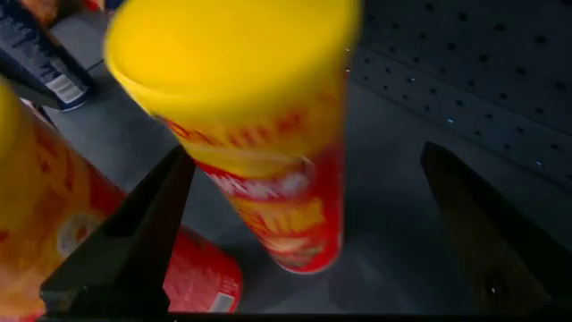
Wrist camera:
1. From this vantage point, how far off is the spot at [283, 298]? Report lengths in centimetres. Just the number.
22.4
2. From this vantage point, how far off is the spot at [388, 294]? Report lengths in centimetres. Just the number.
21.4
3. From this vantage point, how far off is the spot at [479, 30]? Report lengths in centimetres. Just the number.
21.0
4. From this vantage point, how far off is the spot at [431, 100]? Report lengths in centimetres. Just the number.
27.8
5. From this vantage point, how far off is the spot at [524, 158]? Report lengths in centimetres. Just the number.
24.9
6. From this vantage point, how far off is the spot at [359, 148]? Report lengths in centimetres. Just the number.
28.7
